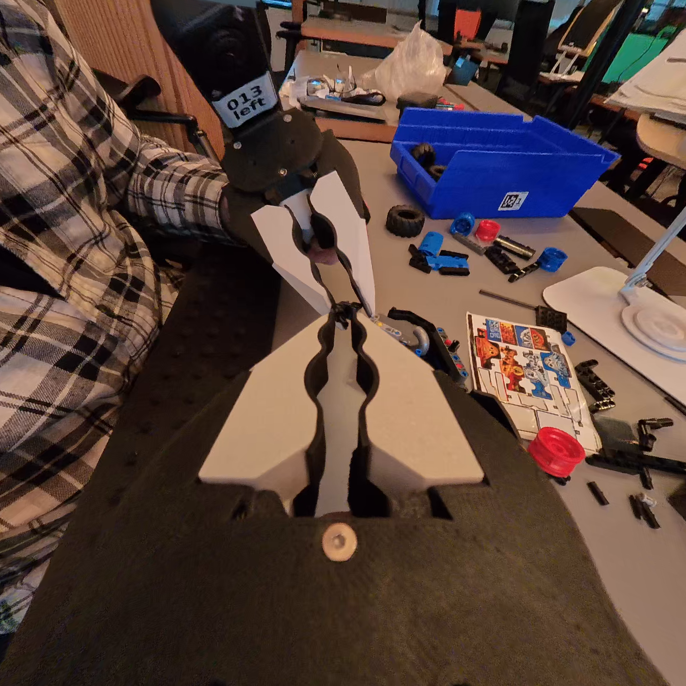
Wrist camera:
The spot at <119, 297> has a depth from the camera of 8.6 in.
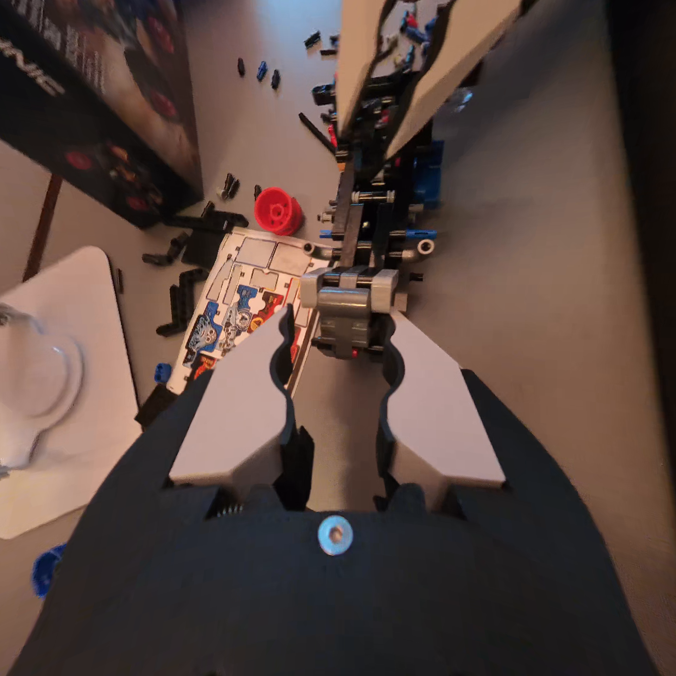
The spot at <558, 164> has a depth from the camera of 7.4 in.
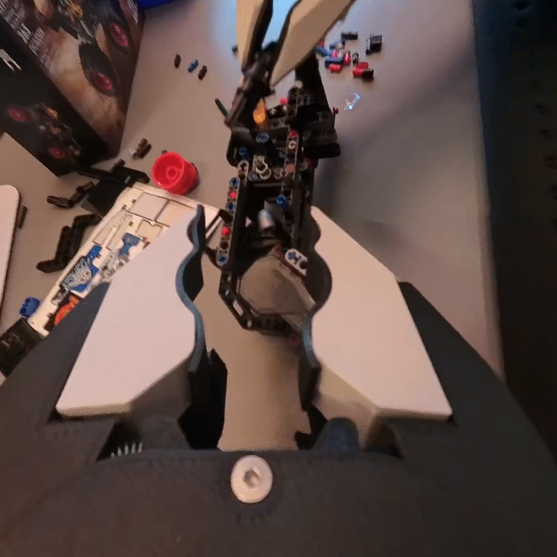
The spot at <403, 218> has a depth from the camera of 8.9 in.
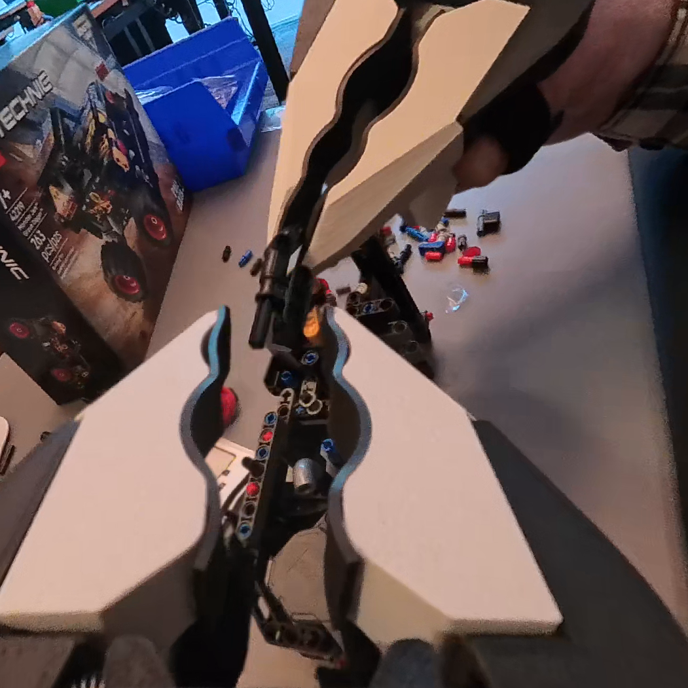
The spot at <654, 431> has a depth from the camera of 9.3 in.
